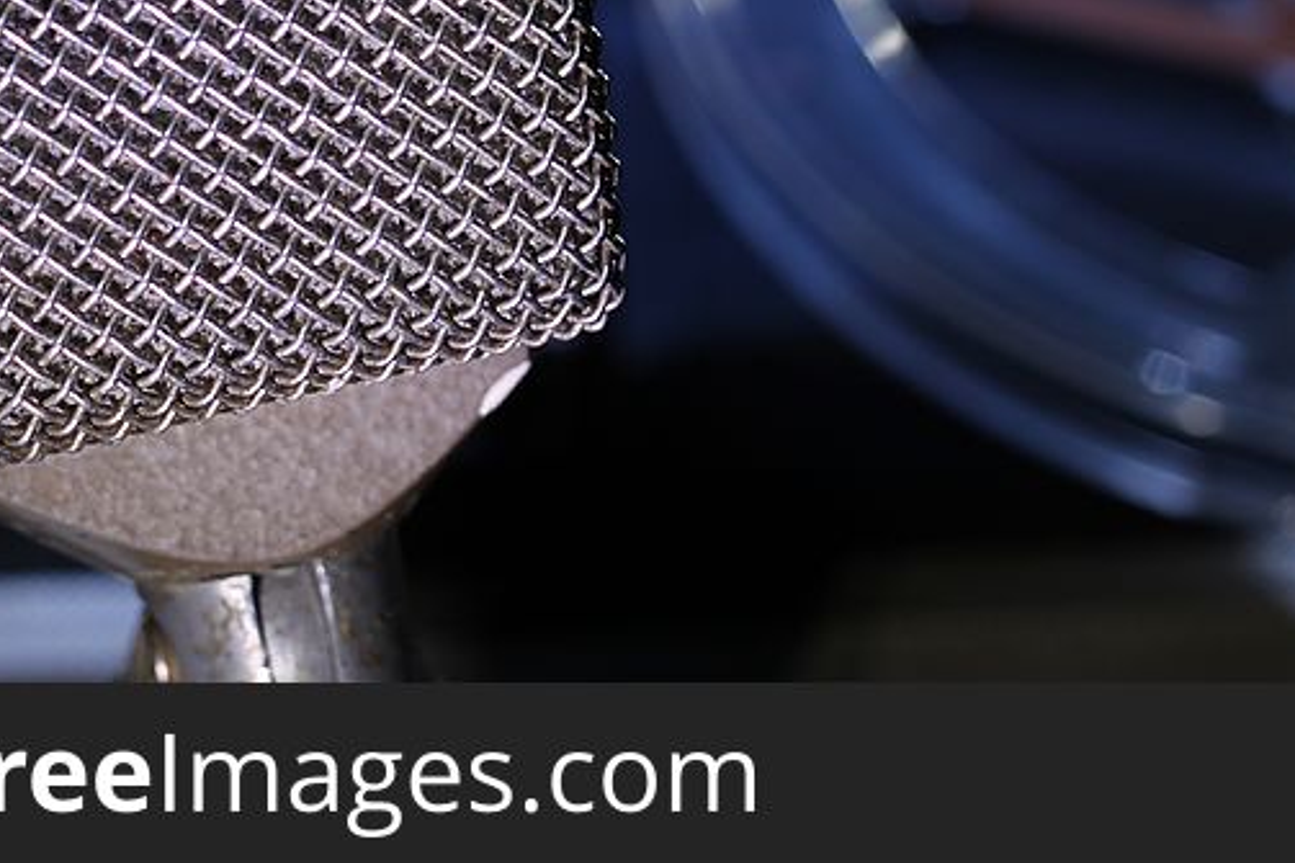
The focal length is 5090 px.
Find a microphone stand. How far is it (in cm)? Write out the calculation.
Location: (279, 622)
Edges: (135, 642), (400, 604)
Span in pixels = √((400 - 135)² + (642 - 604)²) = 268 px
True span ≈ 1.9 cm
Distance = focal length · true span / span in pixels = 5090 · 1.9 / 268 = 36.1 cm
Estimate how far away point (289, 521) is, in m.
0.34
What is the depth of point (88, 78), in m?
0.32
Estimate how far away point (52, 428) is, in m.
0.33
